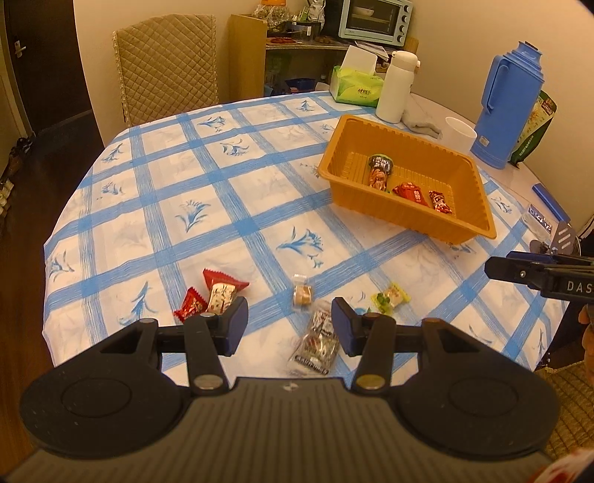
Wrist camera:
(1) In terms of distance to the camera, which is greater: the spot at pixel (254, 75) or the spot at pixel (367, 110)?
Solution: the spot at pixel (254, 75)
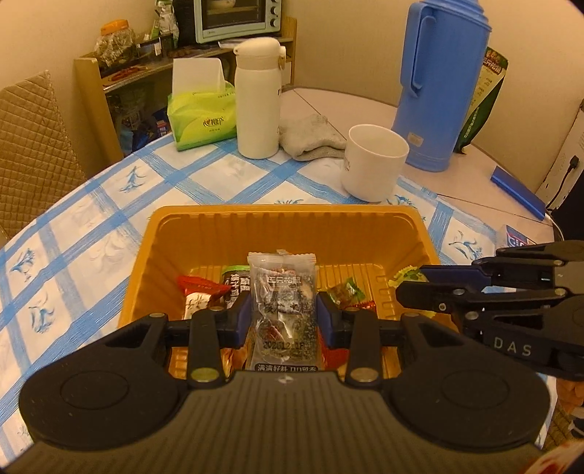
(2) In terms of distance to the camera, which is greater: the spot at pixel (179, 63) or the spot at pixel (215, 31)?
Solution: the spot at pixel (215, 31)
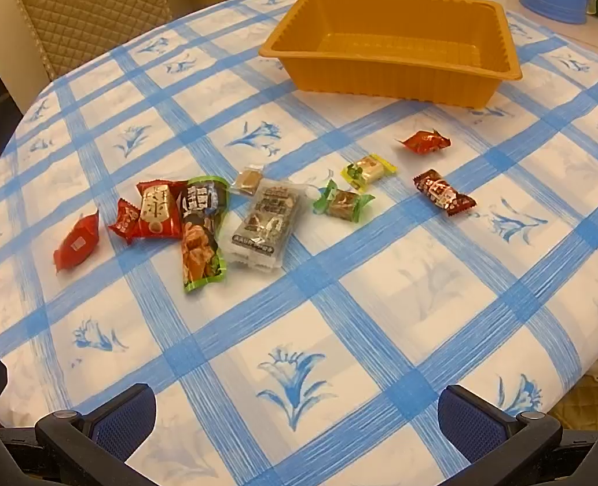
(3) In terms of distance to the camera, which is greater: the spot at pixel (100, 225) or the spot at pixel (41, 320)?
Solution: the spot at pixel (100, 225)
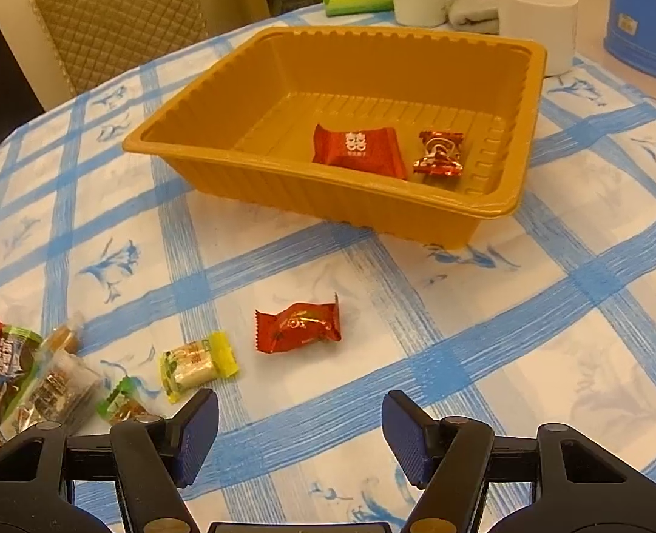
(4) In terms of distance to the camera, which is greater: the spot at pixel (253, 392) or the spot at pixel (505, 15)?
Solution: the spot at pixel (505, 15)
